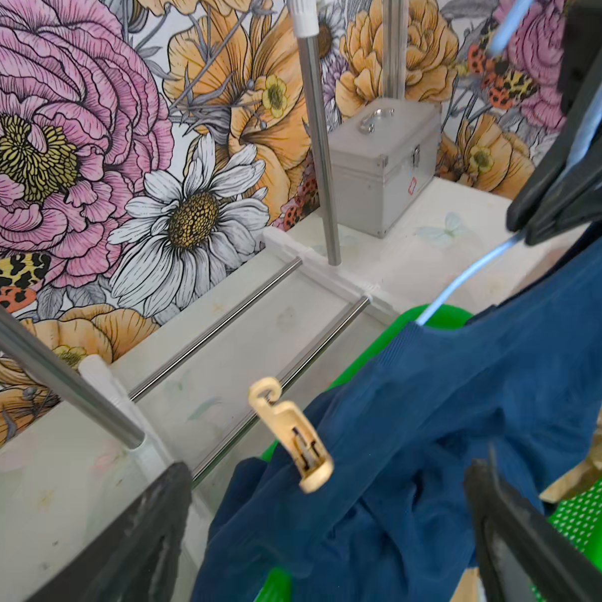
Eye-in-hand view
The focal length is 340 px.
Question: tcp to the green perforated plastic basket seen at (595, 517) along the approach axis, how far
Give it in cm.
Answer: Around 11.3 centimetres

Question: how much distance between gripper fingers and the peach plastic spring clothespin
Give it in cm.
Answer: Around 6.7 centimetres

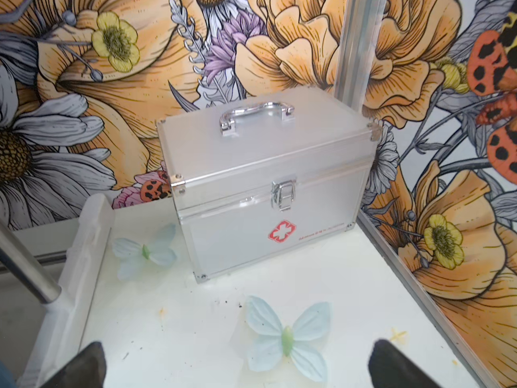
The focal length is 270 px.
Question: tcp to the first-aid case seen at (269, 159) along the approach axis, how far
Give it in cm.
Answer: Around 21.6 centimetres

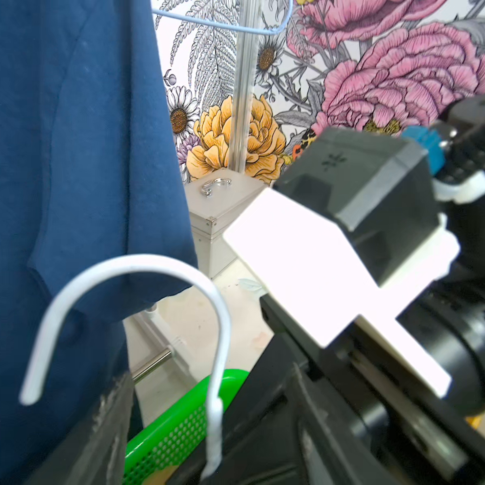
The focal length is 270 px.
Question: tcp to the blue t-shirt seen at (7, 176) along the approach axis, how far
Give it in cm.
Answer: Around 12.6 centimetres

